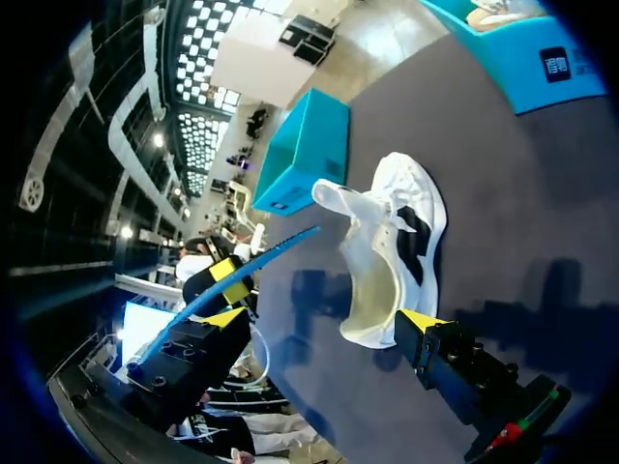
Q1. Tell me if the point at (469, 108) is farther away than the point at (248, 390). (yes/no)
A1. no

Q2. So how far away from us is the point at (284, 183) in this picture?
A2. 490 mm

Q3. What's the range from the camera to the point at (269, 348)?
A3. 686 mm

Q4. depth of the point at (460, 243)
A4. 224 mm

Q5. Give an estimate of the distance between the point at (297, 231) and the point at (336, 90).
A5. 3010 mm

Q6. how far is the point at (269, 348) from the point at (469, 108) in real life
A6. 911 mm

Q7. In this picture, how far from the camera is the point at (336, 90)?
A7. 2585 mm

